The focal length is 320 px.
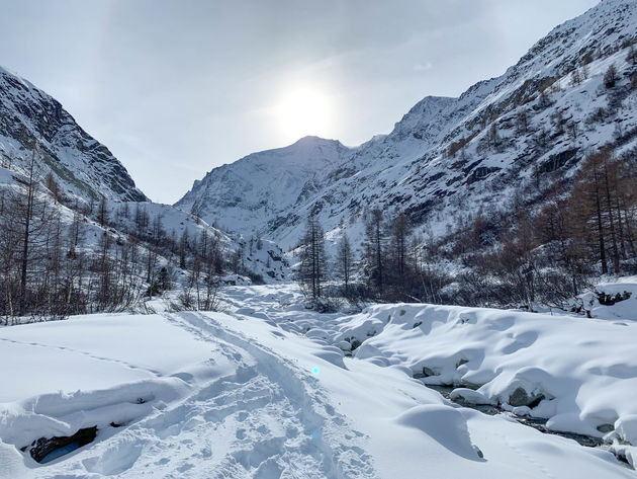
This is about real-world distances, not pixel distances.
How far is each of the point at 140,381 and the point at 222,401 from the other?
4.28 ft

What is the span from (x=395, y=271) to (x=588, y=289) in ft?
75.6

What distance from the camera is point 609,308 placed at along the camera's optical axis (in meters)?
13.5

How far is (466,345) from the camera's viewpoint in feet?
38.1

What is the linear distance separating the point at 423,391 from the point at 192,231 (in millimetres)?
78991

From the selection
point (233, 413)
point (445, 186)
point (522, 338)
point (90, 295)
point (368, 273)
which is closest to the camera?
point (233, 413)

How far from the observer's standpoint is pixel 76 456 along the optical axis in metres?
3.38

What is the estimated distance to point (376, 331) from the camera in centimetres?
1827

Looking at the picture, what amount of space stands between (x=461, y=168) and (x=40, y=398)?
8620 centimetres

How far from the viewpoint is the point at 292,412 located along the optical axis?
16.3 ft

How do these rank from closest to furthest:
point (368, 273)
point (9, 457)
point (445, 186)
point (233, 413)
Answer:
1. point (9, 457)
2. point (233, 413)
3. point (368, 273)
4. point (445, 186)

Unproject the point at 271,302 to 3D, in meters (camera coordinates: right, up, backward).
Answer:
(-5.52, -7.37, -37.44)

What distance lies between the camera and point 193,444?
3.86 meters

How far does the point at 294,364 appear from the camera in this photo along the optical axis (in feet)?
23.7

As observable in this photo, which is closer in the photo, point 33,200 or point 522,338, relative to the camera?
point 522,338

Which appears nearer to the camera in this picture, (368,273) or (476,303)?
(476,303)

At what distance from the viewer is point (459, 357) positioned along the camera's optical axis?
11352 mm

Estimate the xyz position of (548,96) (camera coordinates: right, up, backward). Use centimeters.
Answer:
(5595, 3468, -7750)

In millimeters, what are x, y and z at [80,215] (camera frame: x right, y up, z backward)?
(-39541, 4030, -52906)

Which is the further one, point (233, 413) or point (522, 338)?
point (522, 338)

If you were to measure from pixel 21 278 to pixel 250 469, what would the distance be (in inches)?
668

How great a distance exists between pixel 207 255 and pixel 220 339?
62.2 m

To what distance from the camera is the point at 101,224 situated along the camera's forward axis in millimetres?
61000
